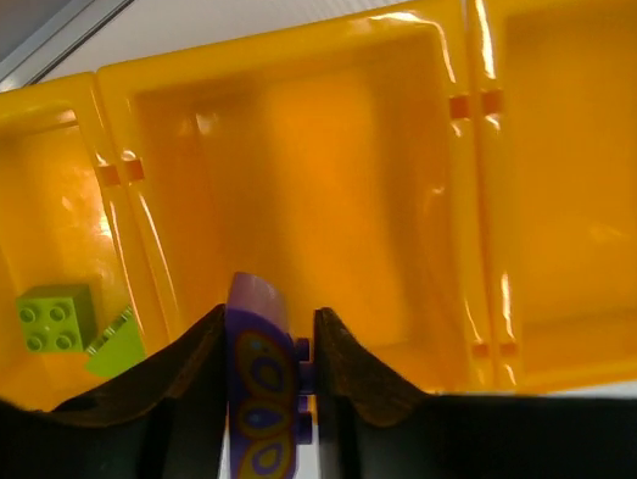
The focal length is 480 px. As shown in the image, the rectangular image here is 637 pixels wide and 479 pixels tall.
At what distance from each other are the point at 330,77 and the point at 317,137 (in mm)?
28

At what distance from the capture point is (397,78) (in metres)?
0.223

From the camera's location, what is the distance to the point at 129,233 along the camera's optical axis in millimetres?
166

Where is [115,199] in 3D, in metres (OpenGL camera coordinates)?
(-0.071, 0.014, -0.163)

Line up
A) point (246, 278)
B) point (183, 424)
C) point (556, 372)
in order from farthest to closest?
point (556, 372) > point (246, 278) > point (183, 424)

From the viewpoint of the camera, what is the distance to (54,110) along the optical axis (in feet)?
0.513

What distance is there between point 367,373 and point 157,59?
0.121 m

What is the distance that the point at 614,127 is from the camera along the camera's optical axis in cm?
23.5

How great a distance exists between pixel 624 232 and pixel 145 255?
0.229 meters

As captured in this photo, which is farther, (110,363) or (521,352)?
(110,363)

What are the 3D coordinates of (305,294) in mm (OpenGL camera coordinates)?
(-7, -29, -252)

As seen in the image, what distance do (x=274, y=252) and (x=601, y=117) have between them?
0.169 meters

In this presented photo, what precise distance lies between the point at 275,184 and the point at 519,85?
0.403 ft

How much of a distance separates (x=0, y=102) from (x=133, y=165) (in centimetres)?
5.0

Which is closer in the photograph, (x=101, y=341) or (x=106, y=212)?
(x=106, y=212)

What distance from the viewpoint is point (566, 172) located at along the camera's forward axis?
23.9cm

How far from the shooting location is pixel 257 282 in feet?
0.453

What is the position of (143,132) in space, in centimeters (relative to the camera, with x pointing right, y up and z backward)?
(-6.0, 3.7, -16.1)

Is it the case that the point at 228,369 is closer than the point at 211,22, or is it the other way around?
the point at 228,369

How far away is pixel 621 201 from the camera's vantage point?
0.243 metres

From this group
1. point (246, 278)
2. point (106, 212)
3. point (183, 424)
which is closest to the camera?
point (183, 424)

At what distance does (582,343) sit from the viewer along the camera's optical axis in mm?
233

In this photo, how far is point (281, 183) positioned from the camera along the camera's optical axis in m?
0.238
